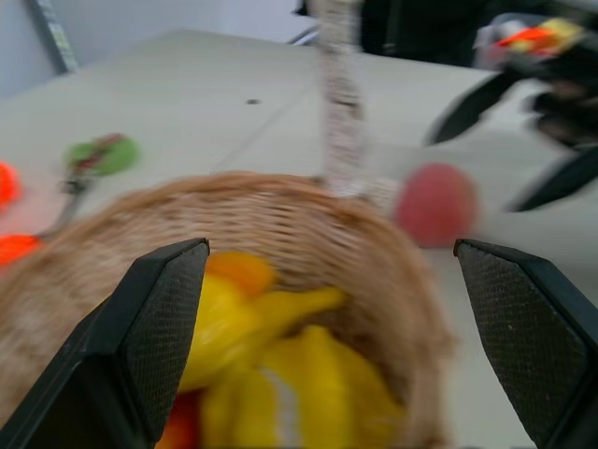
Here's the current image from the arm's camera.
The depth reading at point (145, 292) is 2.7in.
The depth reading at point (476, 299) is 3.7in.
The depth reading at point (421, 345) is 5.6in.
